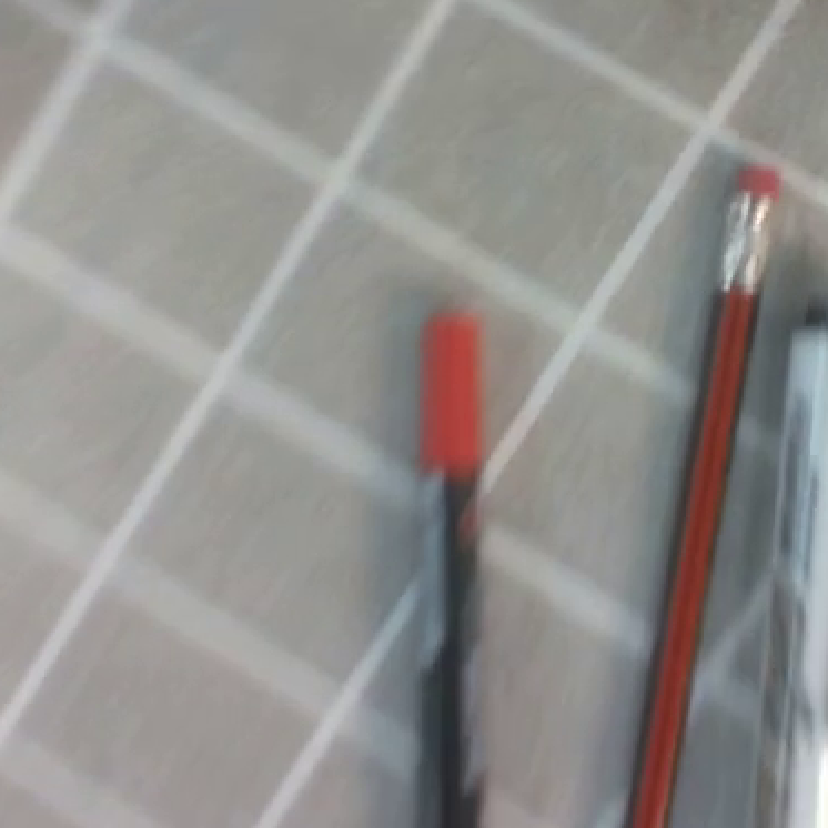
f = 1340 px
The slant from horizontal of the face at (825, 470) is 9 deg.
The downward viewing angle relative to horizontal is 79 deg.
